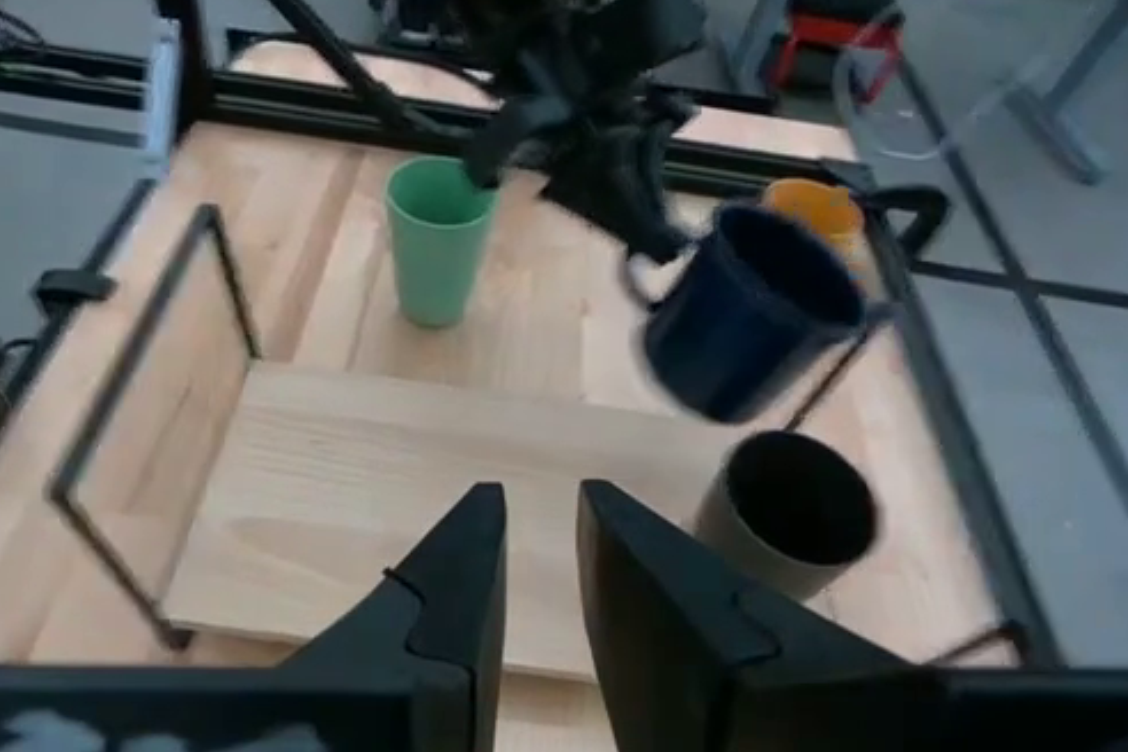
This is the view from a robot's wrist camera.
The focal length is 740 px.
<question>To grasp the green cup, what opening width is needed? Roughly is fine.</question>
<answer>About 7cm.</answer>
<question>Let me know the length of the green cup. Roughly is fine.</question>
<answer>About 13cm.</answer>
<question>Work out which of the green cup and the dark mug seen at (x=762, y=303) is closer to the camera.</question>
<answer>The dark mug.</answer>
